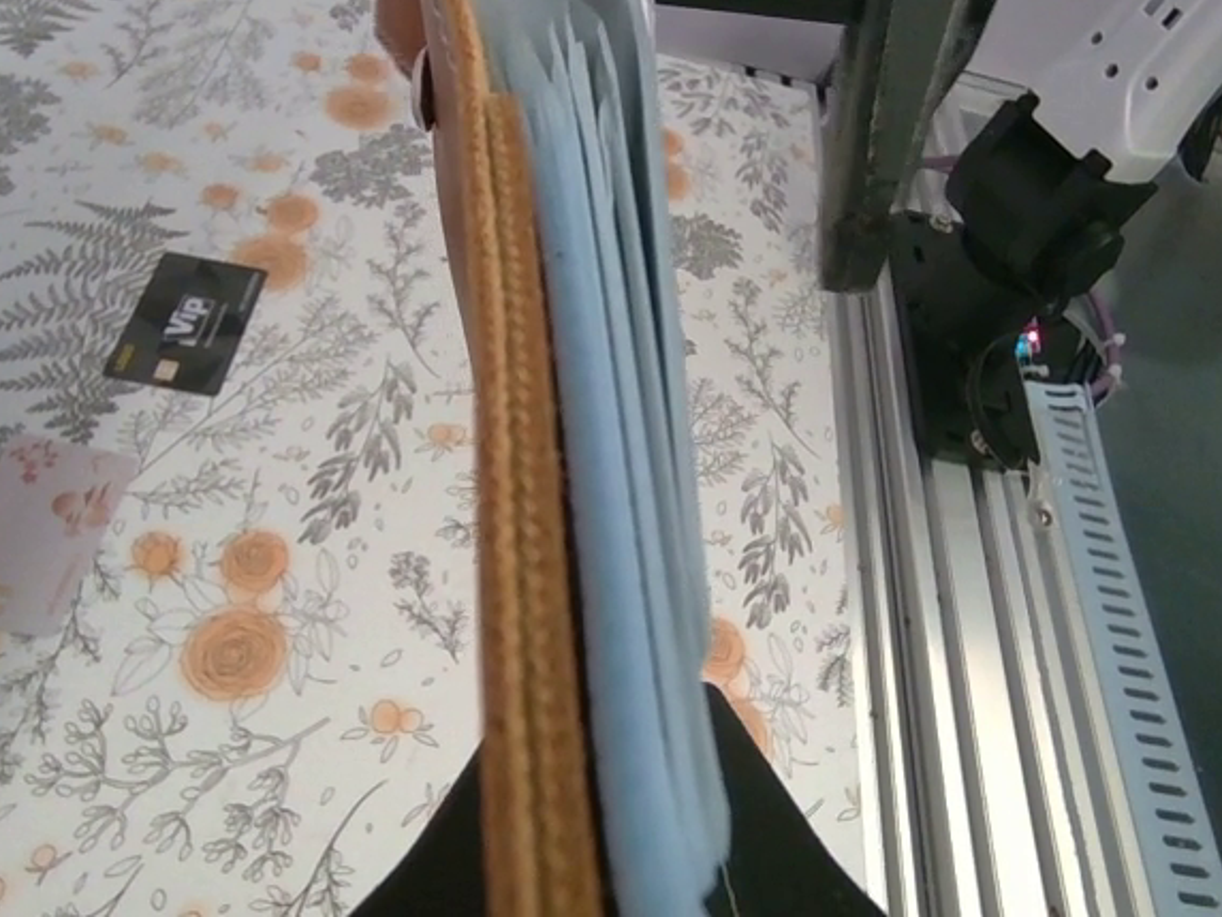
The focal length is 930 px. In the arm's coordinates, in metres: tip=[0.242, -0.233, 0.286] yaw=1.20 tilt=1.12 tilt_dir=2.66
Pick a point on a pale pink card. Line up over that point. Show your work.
Pale pink card: at (5, 576)
Going straight down, the gripper lands at: (621, 735)
Error right in the image ≈ -0.191 m
Error up in the image ≈ 0.140 m
Image right, in the arm's axes = (cos(yaw), sin(yaw)) = (cos(1.20), sin(1.20)) = (0.362, 0.932)
Image up, in the arm's axes = (-sin(yaw), cos(yaw)) = (-0.932, 0.362)
Move = error right · image right + error up · image up = -0.191 · (0.362, 0.932) + 0.140 · (-0.932, 0.362) = (-0.200, -0.127) m
New position = tip + move = (0.242, -0.233) + (-0.200, -0.127) = (0.042, -0.360) m
Distance to move = √((-0.200)² + (-0.127)²) = 0.237 m
Lined up to begin with (within 0.02 m)? 0.237 ≥ 0.02, so no
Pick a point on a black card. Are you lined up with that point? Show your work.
Black card: at (189, 323)
Going straight down, the gripper lands at: (621, 735)
Error right in the image ≈ -0.158 m
Error up in the image ≈ 0.281 m
Image right, in the arm's axes = (cos(yaw), sin(yaw)) = (cos(1.20), sin(1.20)) = (0.362, 0.932)
Image up, in the arm's axes = (-sin(yaw), cos(yaw)) = (-0.932, 0.362)
Move = error right · image right + error up · image up = -0.158 · (0.362, 0.932) + 0.281 · (-0.932, 0.362) = (-0.319, -0.046) m
New position = tip + move = (0.242, -0.233) + (-0.319, -0.046) = (-0.077, -0.279) m
Distance to move = √((-0.319)² + (-0.046)²) = 0.322 m
Lined up (within 0.02 m)? 0.322 ≥ 0.02, so no
